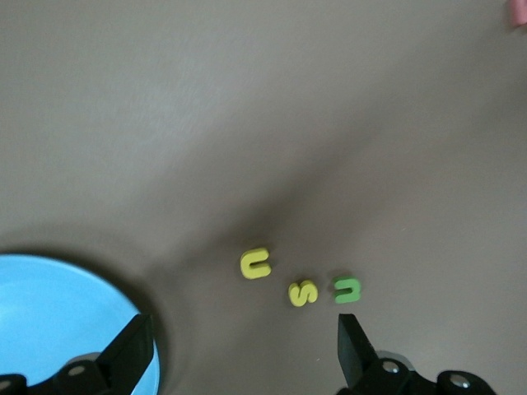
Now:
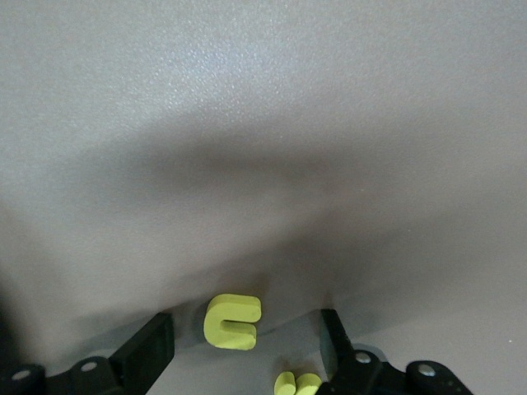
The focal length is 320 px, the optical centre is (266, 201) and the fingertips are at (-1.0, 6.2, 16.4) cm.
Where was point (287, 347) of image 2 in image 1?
[294, 267]
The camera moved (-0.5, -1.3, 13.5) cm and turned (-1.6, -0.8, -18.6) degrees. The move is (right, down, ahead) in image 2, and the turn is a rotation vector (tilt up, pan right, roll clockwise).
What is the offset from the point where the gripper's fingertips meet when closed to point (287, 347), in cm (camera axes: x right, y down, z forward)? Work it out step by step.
Match in image 1: (294, 267)
Lens distortion: small
With the camera's turn undone = (294, 267) rotated by (1.6, 0.8, 18.6) degrees = (277, 264)
Disparity in y = 264 − 347 = -83 px
Pixels from centre = 264 − 201 = 63 px
Depth = (focal length × move down − pixels from centre × move ahead) / disparity = (320 × (-1.3) − 63 × 13.5) / (-83) = (-416 − 850.5) / (-83) = -1266.5 / (-83) = 15.3 cm
Right of the camera = (x − centre x) × depth / focal length = (287 − 266) × 15.3 / 320 = 1.0 cm
Down from the camera = (y − centre y) × depth / focal length = (347 − 201) × 15.3 / 320 = 7.0 cm
Offset = (right, down, depth) − fingertips = (1.0, 7.0, 15.3) − (-1.0, 6.2, 16.4) = (2.0, 0.8, -1.1) cm
Between the fingers? maybe
